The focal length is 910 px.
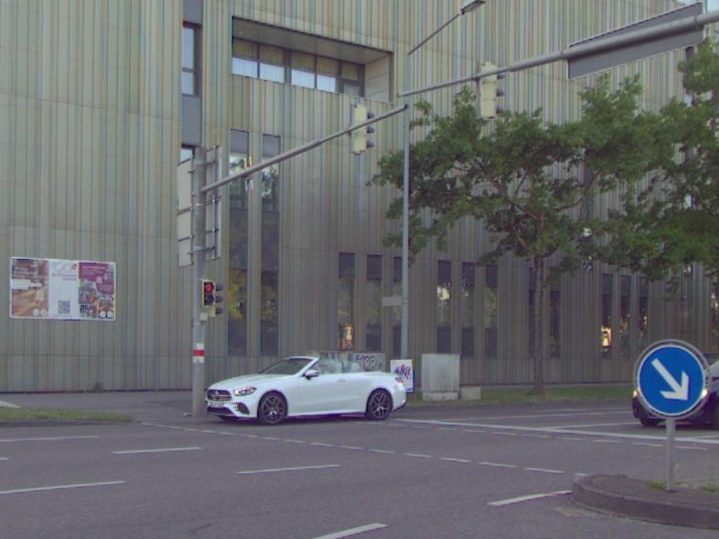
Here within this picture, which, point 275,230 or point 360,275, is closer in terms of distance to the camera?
point 275,230

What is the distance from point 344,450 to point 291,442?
1.12m

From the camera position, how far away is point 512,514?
7.67 m

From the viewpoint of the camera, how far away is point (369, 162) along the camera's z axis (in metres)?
34.8

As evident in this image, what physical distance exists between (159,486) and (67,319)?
19295mm

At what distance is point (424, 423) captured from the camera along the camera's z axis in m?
17.7

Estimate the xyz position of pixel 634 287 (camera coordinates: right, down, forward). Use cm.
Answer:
(1241, 87, 4473)

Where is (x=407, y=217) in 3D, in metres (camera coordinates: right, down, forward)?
(1.44, -1.55, 29.87)

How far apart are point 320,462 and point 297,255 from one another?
21.7 m

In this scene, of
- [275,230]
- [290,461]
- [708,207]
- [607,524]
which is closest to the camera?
[607,524]

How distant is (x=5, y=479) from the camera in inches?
350

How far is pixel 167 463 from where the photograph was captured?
10415mm

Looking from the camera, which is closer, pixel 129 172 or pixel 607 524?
pixel 607 524

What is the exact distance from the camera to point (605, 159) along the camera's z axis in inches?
1165

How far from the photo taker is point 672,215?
36.4 meters

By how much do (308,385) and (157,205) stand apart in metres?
11.9

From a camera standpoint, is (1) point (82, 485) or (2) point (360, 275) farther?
(2) point (360, 275)

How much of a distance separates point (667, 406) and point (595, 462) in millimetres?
2827

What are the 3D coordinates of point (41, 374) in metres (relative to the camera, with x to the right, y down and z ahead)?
(-9.53, 2.99, 26.12)

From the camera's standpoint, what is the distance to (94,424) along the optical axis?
16.6 m

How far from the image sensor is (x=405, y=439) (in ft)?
45.9

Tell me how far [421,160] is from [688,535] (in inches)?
836

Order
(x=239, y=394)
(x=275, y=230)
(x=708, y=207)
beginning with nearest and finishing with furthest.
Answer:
(x=239, y=394), (x=275, y=230), (x=708, y=207)
